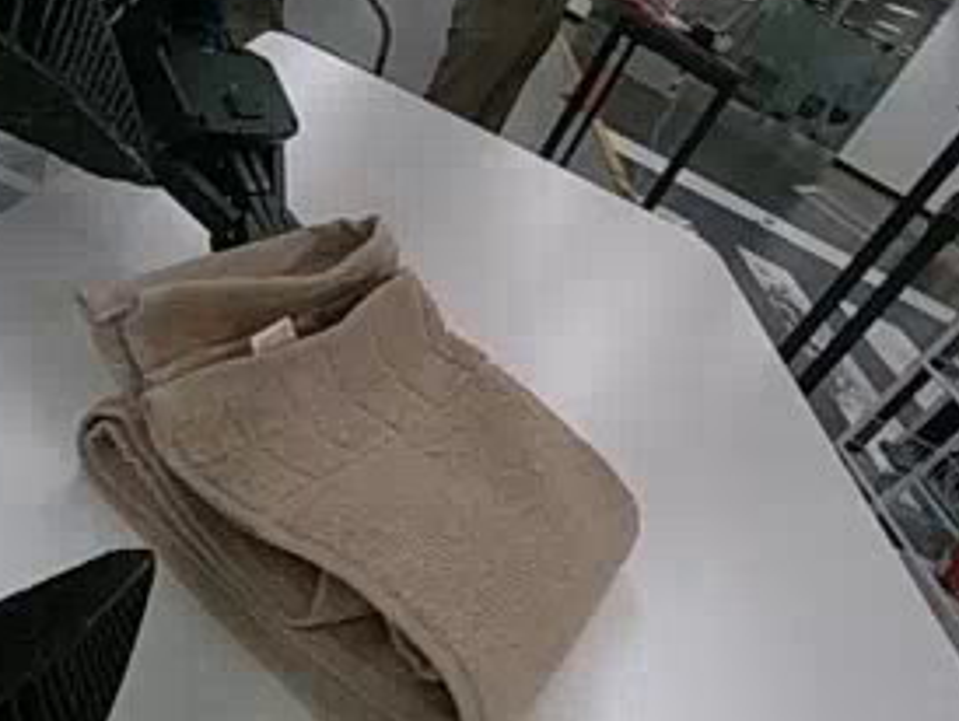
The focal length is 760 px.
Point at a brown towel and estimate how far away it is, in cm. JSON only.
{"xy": [390, 516], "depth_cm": 28.9}
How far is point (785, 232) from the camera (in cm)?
550.7
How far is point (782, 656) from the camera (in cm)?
37.8
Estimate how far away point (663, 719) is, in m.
0.311
